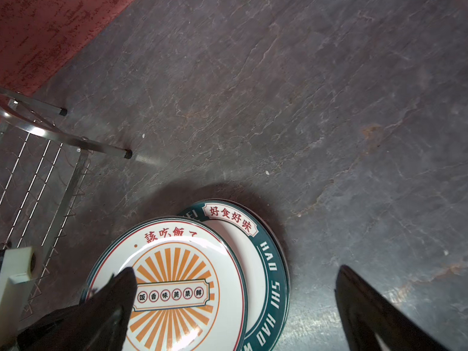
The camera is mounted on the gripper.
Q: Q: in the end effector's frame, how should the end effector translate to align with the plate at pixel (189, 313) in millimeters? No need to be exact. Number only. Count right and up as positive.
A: (-45, -145)
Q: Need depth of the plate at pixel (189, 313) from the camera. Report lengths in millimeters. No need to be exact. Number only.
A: 219
